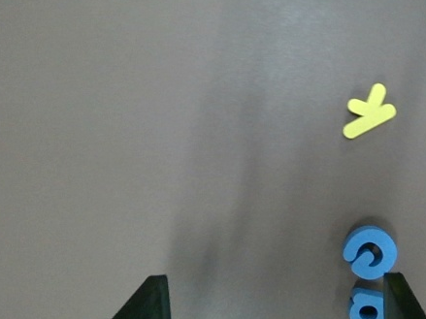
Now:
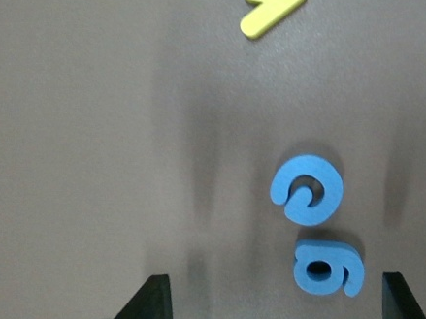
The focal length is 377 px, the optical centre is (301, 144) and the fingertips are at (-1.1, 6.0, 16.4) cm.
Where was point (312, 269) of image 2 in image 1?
[363, 311]
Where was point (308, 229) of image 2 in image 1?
[365, 281]
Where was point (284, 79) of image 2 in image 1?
[367, 170]
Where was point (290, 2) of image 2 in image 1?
[382, 119]
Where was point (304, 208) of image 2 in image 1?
[366, 266]
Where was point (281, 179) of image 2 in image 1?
[354, 243]
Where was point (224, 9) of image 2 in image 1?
[332, 115]
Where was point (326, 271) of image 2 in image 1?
[373, 314]
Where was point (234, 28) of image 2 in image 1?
[337, 128]
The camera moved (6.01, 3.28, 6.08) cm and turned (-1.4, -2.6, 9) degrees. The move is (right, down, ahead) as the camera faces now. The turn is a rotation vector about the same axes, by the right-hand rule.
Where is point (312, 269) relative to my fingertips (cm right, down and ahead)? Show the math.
In image 1: (363, 311)
Lens distortion: small
Without the rotation = (363, 311) rotated by (1.4, 2.6, -9) degrees = (405, 289)
Disparity in x = 405 - 312 = 93 px
Pixels from centre = 405 - 301 = 104 px
Depth = (focal length × move right - pixels from centre × move ahead) / disparity = (377 × 6.01 - 104 × 6.08) / 93 = (2265.77 - 632.32) / 93 = 1633.45 / 93 = 17.6 cm
Right of the camera = (x - centre x) × depth / focal length = (312 - 301) × 17.6 / 377 = 0.5 cm
Down from the camera = (y - centre y) × depth / focal length = (269 - 144) × 17.6 / 377 = 5.8 cm
From the fingertips = (right, down, depth) - fingertips = (0.5, 5.8, 17.6) - (-1.1, 6.0, 16.4) = (1.6, -0.2, 1.2) cm
Would closing now pinch that exact spot? maybe
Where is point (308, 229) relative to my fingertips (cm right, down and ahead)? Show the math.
In image 1: (365, 281)
Lens distortion: small
Without the rotation = (365, 281) rotated by (1.4, 2.6, -9) degrees = (402, 259)
Disparity in x = 402 - 308 = 94 px
Pixels from centre = 402 - 301 = 101 px
Depth = (focal length × move right - pixels from centre × move ahead) / disparity = (377 × 6.01 - 101 × 6.08) / 94 = (2265.77 - 614.08) / 94 = 1651.69 / 94 = 17.6 cm
Right of the camera = (x - centre x) × depth / focal length = (308 - 301) × 17.6 / 377 = 0.3 cm
Down from the camera = (y - centre y) × depth / focal length = (229 - 144) × 17.6 / 377 = 4.0 cm
From the fingertips = (right, down, depth) - fingertips = (0.3, 4.0, 17.6) - (-1.1, 6.0, 16.4) = (1.4, -2.0, 1.2) cm
Would closing now pinch that exact spot? no
